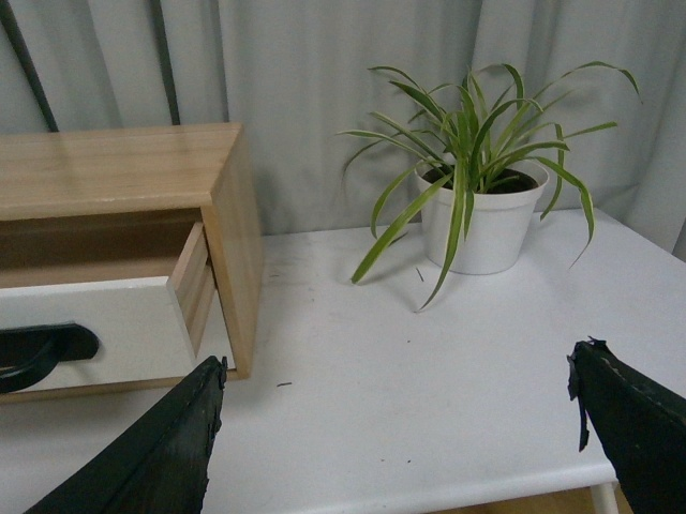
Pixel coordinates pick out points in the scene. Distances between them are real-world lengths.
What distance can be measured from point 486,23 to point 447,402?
0.52 meters

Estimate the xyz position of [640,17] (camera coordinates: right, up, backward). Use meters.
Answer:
(0.440, 0.363, -0.627)

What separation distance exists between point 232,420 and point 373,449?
0.14m

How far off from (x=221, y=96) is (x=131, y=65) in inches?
4.80

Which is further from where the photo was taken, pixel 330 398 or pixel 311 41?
pixel 311 41

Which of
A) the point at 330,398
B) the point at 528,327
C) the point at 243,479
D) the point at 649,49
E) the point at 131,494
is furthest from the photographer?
the point at 649,49

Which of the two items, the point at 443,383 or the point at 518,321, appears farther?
the point at 518,321

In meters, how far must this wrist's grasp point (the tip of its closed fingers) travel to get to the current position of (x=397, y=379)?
0.39

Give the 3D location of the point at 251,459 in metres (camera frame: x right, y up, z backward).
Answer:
(-0.085, -0.183, -0.392)

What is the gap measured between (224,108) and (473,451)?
55.6 cm

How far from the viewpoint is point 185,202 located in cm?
36.5

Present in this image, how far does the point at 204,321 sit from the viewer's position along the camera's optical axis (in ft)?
1.11

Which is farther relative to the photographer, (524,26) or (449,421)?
(524,26)

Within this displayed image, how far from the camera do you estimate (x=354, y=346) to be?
523 millimetres

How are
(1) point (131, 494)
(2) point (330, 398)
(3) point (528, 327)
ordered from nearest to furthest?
(1) point (131, 494) < (2) point (330, 398) < (3) point (528, 327)

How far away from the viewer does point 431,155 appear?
2.173 feet

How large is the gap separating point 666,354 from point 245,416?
483 millimetres

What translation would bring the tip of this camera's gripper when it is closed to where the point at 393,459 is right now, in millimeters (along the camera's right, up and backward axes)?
(38, -159, -289)

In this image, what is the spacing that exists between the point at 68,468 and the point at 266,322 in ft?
0.84

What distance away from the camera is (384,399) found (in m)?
0.45

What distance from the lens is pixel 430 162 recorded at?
25.56 inches

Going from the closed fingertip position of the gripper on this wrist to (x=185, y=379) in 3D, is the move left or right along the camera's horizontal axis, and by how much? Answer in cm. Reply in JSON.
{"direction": "left", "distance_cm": 4.0}

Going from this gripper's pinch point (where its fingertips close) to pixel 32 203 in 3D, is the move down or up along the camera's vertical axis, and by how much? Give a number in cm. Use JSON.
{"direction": "up", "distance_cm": 7.1}

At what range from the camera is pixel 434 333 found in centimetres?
54.0

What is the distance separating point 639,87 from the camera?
68.0 centimetres

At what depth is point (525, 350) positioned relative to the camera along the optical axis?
0.51 metres

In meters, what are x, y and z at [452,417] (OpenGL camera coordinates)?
(0.110, -0.157, -0.429)
